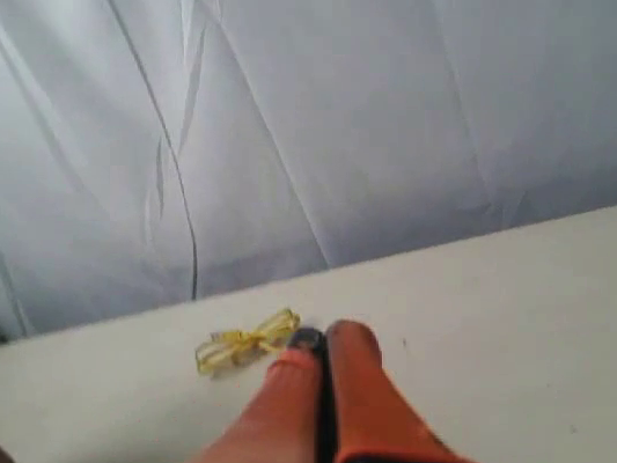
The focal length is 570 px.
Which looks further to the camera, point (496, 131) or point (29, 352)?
point (29, 352)

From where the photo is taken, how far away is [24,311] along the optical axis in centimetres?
100.4

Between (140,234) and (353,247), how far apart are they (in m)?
0.32

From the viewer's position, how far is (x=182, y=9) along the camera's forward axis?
2.235ft

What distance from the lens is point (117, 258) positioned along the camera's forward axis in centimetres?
90.8

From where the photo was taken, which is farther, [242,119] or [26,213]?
[26,213]

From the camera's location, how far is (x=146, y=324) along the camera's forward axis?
2.654ft

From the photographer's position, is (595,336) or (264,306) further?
(264,306)

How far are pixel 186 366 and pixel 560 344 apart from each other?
41.2 centimetres

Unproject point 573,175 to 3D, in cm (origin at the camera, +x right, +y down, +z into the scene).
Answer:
(33.9, -7.2, 71.9)

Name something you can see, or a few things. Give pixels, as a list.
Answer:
- yellow ethernet cable (242, 342)

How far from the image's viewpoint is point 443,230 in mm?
789

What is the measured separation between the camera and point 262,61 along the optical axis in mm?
702

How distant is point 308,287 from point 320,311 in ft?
0.21

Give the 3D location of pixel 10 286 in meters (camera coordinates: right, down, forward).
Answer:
(-0.491, 0.090, 0.975)

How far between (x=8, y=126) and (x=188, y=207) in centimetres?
26.1

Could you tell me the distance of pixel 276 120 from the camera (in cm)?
74.2

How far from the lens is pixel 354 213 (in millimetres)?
796
